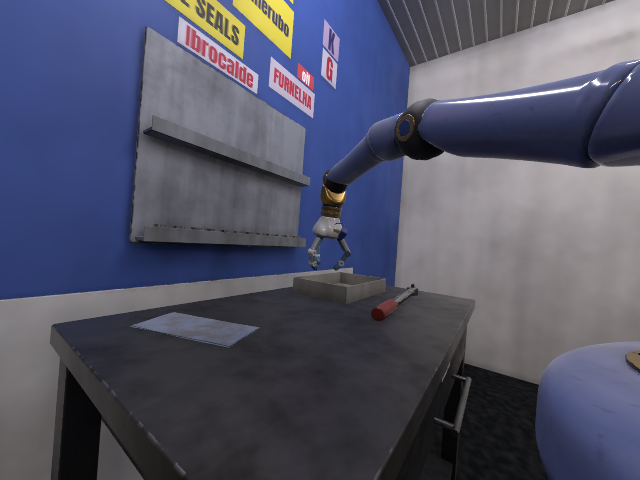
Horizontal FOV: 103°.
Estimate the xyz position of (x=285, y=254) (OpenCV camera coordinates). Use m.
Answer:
(-0.169, 0.071, 1.258)

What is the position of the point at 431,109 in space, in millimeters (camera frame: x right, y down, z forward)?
(166, -195, 382)

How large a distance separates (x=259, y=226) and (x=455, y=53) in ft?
8.570

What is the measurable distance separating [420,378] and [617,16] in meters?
3.004

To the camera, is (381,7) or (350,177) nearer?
(350,177)

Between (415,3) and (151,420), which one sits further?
(415,3)

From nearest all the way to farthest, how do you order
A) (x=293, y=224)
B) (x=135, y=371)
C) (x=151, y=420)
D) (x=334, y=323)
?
(x=151, y=420) < (x=135, y=371) < (x=334, y=323) < (x=293, y=224)

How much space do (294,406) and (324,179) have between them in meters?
0.567

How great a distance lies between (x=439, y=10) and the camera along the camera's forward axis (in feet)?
6.481

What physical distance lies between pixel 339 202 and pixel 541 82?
7.942 ft

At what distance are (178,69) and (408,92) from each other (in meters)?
2.479

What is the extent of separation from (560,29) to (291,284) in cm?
279.8

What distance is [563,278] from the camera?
189.7 centimetres

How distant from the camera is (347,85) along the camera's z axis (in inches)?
64.75

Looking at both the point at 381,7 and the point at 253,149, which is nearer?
the point at 253,149

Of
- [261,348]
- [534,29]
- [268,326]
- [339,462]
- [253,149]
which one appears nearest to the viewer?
[339,462]

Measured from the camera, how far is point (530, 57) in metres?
2.068

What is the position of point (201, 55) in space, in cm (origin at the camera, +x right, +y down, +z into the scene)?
(-39.9, -62.1, 86.2)

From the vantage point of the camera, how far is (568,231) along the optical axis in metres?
1.893

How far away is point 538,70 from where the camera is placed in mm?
2035

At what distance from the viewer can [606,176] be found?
5.888 ft

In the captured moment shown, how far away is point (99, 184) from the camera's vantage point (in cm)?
66.6

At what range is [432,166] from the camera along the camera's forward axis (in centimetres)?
246.0
